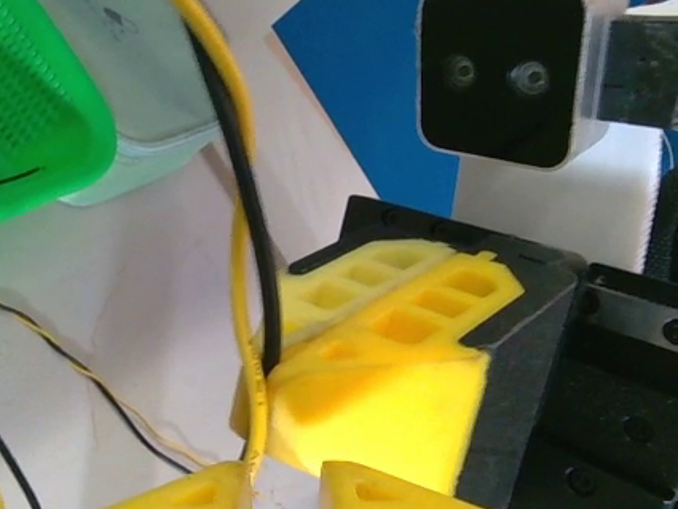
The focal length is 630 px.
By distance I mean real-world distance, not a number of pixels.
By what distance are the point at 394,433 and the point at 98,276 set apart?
1.478ft

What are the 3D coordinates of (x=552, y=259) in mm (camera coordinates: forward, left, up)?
(144, -47, -1)

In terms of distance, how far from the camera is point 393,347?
0.109m

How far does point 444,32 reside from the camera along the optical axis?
6.09 inches

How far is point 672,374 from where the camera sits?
0.145m

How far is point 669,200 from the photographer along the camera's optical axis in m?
0.214

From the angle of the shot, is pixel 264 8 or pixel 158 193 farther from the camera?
pixel 264 8

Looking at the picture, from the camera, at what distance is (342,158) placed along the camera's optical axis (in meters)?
0.734

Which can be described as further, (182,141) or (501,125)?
(182,141)

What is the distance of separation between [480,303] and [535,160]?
0.047 metres

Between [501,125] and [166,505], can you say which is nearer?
[166,505]

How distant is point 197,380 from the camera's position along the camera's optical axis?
54.0 cm

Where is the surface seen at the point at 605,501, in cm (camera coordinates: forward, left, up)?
(14.4, -5.8, -5.5)

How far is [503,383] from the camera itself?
0.379 ft

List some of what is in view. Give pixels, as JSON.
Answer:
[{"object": "black cable", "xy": [235, 134]}, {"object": "yellow cable", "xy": [238, 86]}]

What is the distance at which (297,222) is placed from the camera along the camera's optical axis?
2.548 ft

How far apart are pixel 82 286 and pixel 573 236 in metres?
0.416
